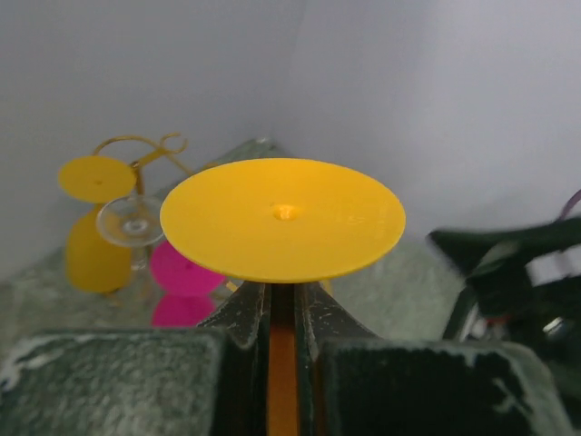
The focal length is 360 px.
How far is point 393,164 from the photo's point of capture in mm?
903

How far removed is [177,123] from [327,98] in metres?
0.40

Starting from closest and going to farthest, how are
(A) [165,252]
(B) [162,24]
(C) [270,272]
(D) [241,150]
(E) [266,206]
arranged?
1. (C) [270,272]
2. (E) [266,206]
3. (A) [165,252]
4. (B) [162,24]
5. (D) [241,150]

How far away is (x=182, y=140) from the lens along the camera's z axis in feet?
2.56

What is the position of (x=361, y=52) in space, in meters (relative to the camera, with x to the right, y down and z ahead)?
(0.164, -0.383, 0.806)

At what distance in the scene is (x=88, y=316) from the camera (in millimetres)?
621

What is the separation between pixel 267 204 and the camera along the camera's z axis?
11.6 cm

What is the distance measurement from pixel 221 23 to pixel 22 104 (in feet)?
1.19

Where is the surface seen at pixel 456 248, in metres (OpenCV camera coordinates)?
(0.129, 0.022, 0.274)

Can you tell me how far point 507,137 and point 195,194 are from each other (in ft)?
2.56

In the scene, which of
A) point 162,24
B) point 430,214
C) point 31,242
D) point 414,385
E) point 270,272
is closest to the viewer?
point 414,385

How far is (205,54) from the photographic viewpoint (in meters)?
0.67

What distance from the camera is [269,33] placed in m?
0.78

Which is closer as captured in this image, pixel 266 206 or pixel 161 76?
pixel 266 206

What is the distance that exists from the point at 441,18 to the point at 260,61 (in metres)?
0.39

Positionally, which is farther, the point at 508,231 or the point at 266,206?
the point at 508,231

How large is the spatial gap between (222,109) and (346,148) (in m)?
0.34

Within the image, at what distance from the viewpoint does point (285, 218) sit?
11.0 cm

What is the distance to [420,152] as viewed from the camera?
842mm

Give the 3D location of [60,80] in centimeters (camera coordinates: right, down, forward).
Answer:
(-31.7, -19.4, 48.7)

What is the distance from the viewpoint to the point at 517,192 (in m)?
0.76

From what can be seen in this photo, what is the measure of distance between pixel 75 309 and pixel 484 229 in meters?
0.90

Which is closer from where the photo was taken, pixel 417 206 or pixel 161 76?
pixel 161 76
